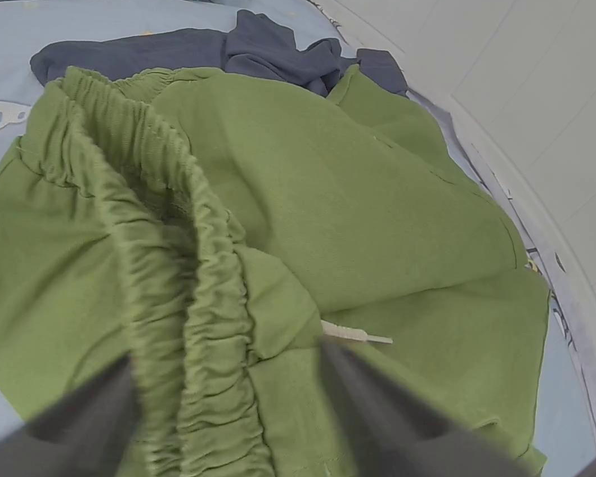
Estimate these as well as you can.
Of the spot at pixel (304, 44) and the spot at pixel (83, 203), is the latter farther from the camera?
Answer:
no
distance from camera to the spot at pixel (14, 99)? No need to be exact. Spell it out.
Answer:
fourteen centimetres
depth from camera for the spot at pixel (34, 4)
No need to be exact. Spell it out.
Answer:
twenty-two centimetres
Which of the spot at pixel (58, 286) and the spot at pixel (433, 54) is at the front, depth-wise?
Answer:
the spot at pixel (58, 286)
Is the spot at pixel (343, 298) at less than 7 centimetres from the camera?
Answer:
no
